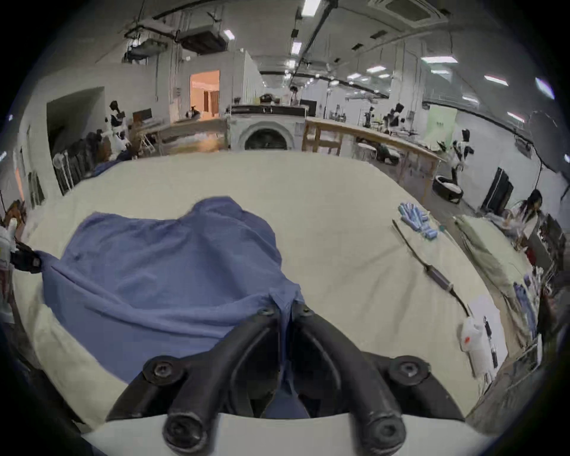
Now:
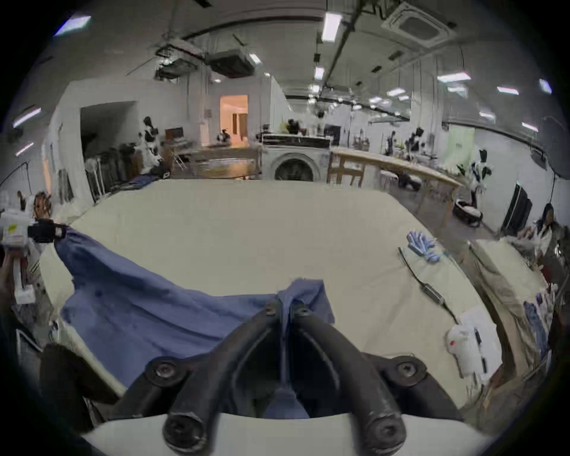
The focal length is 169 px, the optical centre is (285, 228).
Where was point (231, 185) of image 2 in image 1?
[194, 159]
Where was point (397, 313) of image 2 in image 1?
[405, 305]
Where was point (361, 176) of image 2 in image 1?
[338, 148]
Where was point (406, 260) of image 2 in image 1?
[403, 236]
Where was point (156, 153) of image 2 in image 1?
[123, 137]
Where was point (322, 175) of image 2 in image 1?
[297, 144]
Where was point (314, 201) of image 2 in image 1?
[288, 170]
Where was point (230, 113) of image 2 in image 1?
[201, 91]
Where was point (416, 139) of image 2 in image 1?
[395, 114]
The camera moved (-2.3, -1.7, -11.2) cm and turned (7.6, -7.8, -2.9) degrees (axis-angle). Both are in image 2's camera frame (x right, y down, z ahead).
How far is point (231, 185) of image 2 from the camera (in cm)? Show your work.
Same point in image 1: (194, 159)
Lens distortion: too large to triangulate
Depth ≈ 94.8 cm
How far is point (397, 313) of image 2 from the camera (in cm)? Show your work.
Same point in image 1: (405, 305)
Lens distortion: too large to triangulate
Depth ≈ 27.8 cm
